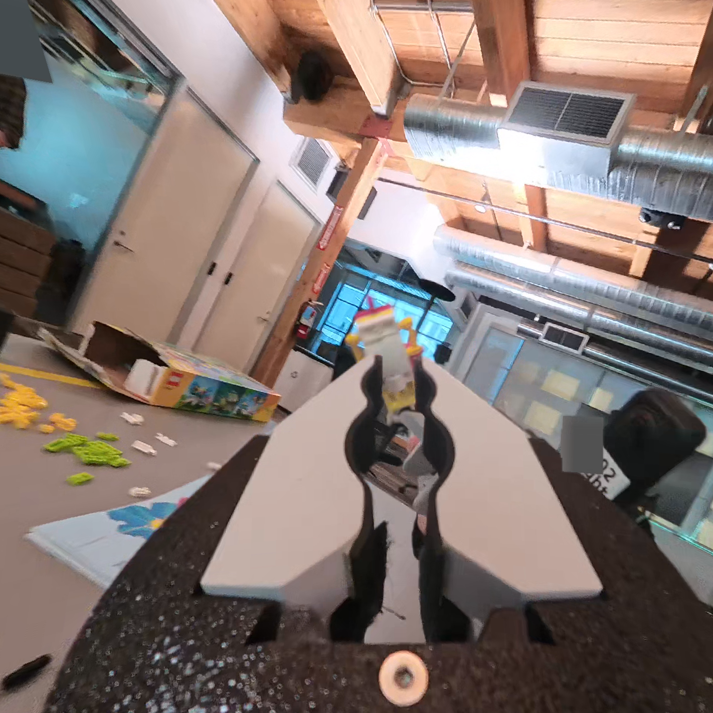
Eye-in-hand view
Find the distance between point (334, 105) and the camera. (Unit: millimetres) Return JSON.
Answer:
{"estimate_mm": 4416}
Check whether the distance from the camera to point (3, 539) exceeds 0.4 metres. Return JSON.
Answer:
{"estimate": false}
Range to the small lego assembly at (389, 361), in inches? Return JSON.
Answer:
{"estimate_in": 5.8}
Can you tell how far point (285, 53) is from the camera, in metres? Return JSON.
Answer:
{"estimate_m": 4.408}
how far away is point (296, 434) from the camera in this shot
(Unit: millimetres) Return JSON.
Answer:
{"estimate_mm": 97}
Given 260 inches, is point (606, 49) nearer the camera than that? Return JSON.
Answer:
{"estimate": true}
